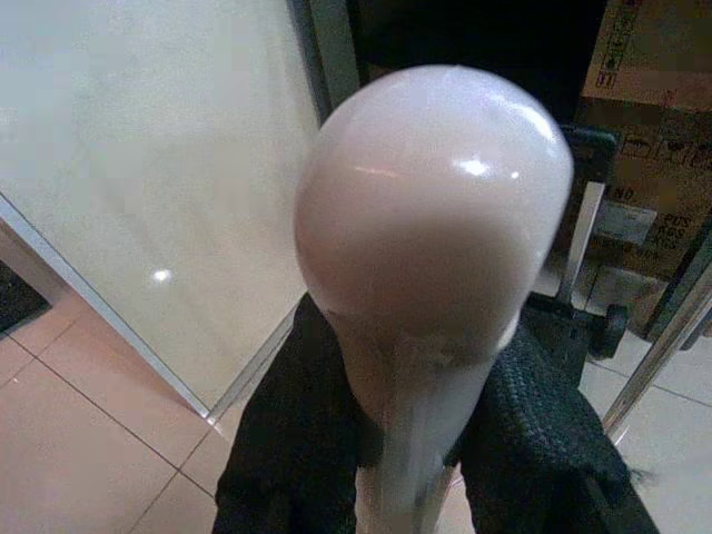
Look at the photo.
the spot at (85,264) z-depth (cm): 60.8
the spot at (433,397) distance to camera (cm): 6.1
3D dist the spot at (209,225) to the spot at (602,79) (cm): 66.8
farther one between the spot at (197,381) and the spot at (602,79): spot at (197,381)
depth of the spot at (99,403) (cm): 94.2
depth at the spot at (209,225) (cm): 76.5
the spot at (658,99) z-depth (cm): 66.4
